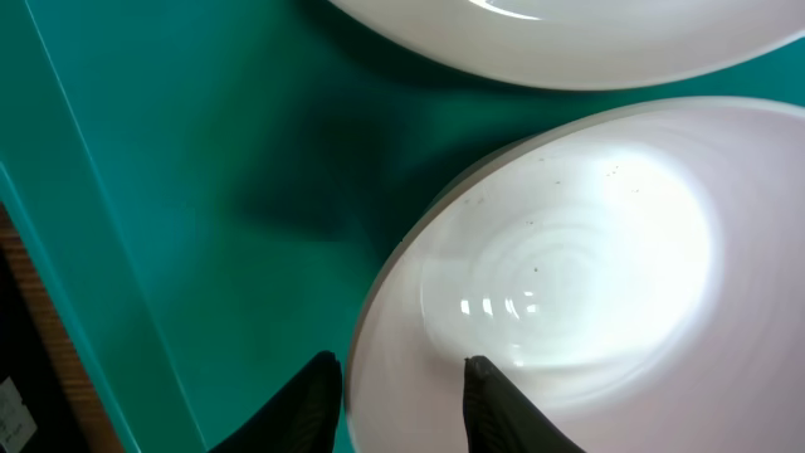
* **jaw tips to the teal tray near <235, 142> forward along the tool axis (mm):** 40
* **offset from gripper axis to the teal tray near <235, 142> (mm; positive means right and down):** -45, -44
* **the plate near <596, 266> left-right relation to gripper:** right
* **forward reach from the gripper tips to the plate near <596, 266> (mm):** 29
